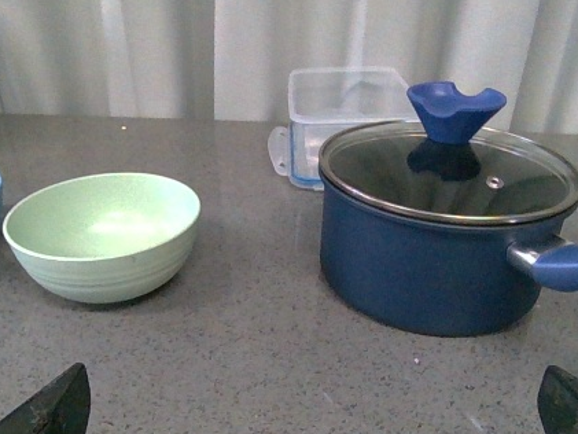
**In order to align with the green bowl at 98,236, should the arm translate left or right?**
Left, as far as I can tell.

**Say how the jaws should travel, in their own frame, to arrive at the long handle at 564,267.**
The gripper should go 14.7 cm to the right, 7.3 cm down and 16.2 cm forward.

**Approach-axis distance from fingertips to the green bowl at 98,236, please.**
Roughly 30.3 cm ahead of the tips.

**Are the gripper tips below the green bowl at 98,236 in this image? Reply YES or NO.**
YES.

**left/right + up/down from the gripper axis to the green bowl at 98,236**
To line the gripper up with the green bowl at 98,236 in its own frame, it should move 13.5 cm to the left and 13.2 cm down.

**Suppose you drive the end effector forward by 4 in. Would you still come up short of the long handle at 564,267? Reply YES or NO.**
YES

